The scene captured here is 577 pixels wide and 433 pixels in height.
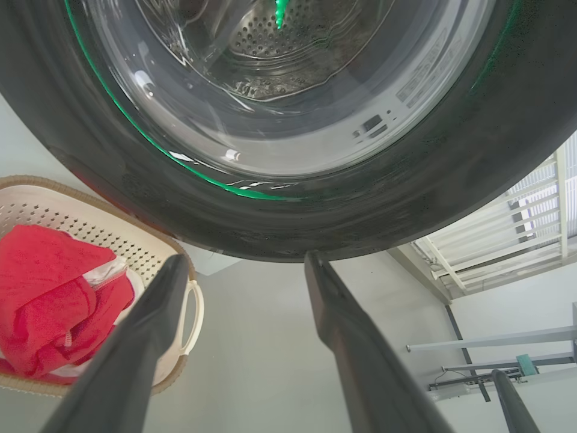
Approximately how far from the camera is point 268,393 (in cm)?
71.9

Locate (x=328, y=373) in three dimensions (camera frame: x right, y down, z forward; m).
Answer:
(0.140, 0.547, 1.005)

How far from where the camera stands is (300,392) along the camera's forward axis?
2.742 feet

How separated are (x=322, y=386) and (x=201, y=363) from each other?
0.532 meters

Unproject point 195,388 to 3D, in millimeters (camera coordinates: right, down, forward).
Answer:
(-184, 343, 545)

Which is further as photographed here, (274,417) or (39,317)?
(274,417)

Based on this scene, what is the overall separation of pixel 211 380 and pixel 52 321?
1.260 feet

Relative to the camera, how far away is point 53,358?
29.0 cm

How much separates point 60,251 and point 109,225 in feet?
0.336

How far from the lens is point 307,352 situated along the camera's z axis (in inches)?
37.09

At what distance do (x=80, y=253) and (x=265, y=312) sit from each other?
583 millimetres

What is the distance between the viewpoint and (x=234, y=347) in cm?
68.1

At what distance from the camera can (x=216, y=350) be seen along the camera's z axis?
629 mm

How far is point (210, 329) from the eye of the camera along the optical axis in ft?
2.088

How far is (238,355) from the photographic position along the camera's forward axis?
0.682 metres

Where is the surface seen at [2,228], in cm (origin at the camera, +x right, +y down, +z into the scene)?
(-36.1, 1.4, 32.3)

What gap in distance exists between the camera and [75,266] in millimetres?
329

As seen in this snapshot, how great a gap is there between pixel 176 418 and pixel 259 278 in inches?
17.49

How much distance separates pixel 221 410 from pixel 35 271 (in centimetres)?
46.7
